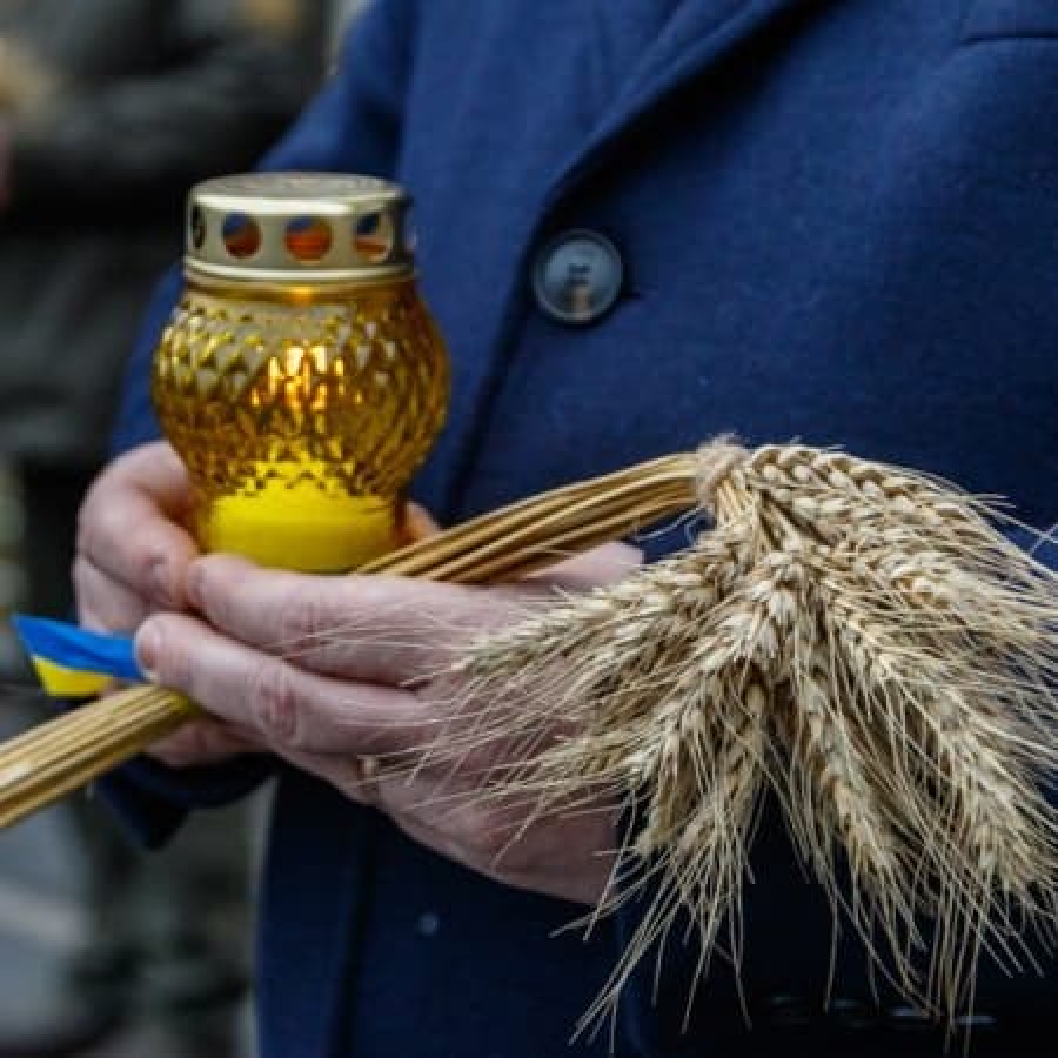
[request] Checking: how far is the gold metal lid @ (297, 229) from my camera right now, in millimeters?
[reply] Roughly 850 mm.
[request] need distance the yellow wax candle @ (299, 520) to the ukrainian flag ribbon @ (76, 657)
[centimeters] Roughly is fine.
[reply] 9 cm or so.
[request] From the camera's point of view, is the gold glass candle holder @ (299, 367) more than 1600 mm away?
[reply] no
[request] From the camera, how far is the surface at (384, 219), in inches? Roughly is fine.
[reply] Maybe 34 in.
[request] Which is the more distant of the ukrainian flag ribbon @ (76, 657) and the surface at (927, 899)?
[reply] The ukrainian flag ribbon @ (76, 657), I'd say.
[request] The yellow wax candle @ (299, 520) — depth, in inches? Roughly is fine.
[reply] 35 in from the camera.
